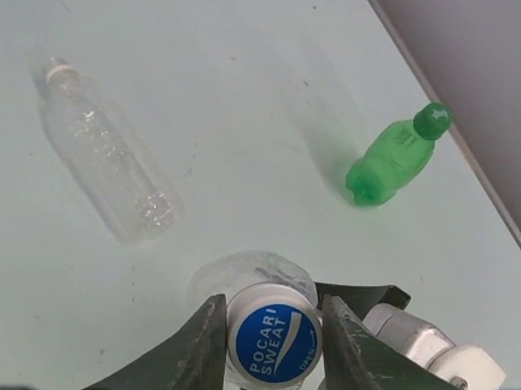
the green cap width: 34 mm
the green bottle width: 57 mm
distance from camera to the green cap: 440 mm
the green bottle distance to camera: 488 mm
